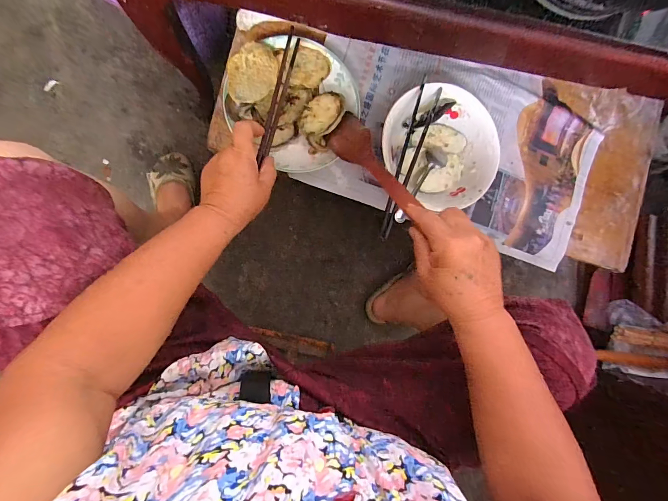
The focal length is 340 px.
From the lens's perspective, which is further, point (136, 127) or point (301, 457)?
point (136, 127)

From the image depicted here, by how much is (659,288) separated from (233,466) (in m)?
0.922

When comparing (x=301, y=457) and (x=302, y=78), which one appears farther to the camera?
(x=302, y=78)

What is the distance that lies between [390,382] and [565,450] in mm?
191

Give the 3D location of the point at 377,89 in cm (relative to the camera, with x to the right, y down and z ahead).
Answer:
(7.3, -26.6, 56.6)

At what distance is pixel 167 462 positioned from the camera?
21.8cm

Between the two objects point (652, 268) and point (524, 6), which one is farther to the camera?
point (652, 268)

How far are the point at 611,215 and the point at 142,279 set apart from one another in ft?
2.583

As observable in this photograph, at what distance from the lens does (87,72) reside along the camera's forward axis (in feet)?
2.447

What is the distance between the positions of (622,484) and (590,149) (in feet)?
2.200

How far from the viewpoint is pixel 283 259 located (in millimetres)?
809

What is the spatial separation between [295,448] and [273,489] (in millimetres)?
39

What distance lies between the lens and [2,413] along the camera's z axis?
0.230 m

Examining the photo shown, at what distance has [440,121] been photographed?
566 millimetres

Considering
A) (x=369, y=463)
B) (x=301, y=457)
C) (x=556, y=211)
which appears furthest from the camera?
(x=556, y=211)

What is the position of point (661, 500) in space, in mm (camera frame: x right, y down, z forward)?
(596, 455, 624)

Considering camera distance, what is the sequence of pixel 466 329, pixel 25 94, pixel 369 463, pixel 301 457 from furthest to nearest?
pixel 25 94 > pixel 466 329 > pixel 369 463 > pixel 301 457

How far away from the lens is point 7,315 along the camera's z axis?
311 mm

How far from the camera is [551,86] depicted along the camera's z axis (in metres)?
0.623

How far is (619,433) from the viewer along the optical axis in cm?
70.3

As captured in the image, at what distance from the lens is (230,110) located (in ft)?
1.595

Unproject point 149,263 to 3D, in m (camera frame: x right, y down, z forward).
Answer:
(-0.178, 0.012, 0.331)

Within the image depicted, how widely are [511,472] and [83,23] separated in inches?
42.48
